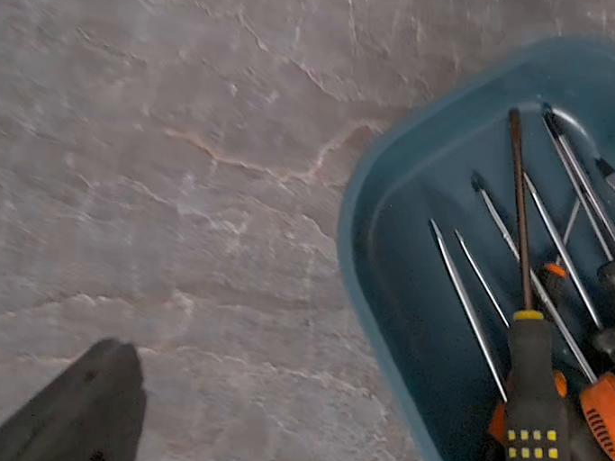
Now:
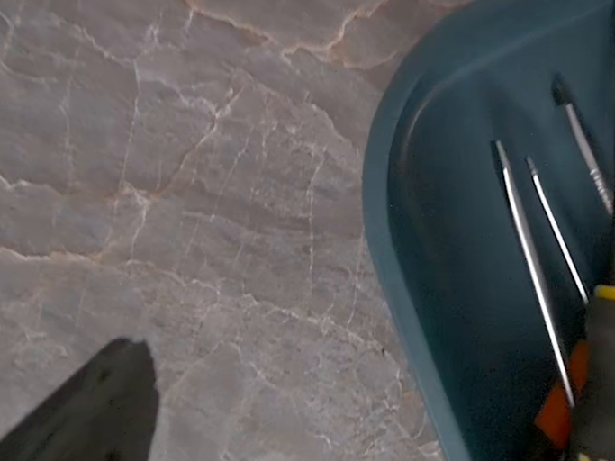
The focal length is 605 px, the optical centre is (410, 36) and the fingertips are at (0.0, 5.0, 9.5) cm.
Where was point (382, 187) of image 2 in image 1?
[351, 261]
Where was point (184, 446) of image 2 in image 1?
out of view
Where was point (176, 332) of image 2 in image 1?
[216, 398]
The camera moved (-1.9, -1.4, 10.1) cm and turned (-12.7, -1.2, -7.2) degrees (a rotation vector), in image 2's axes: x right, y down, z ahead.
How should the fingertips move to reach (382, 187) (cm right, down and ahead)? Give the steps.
In image 1: (351, 261)
Lens distortion: small, but non-square pixels can throw off triangulation
Depth ≈ 16.0 cm
Right of the camera ≈ -0.7 cm
Down from the camera ≈ 3.7 cm
Offset = (right, down, depth) − fingertips = (-0.7, 3.7, 16.0) − (0.0, 5.0, 9.5) = (-0.7, -1.3, 6.5) cm
Between the fingers? no
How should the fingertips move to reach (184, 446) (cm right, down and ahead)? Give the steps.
In image 1: out of view, so can't triangulate
Depth ≈ 19.6 cm
Right of the camera ≈ -7.4 cm
Down from the camera ≈ 12.5 cm
Offset = (right, down, depth) − fingertips = (-7.4, 12.5, 19.6) − (0.0, 5.0, 9.5) = (-7.4, 7.5, 10.1) cm
Between the fingers? no
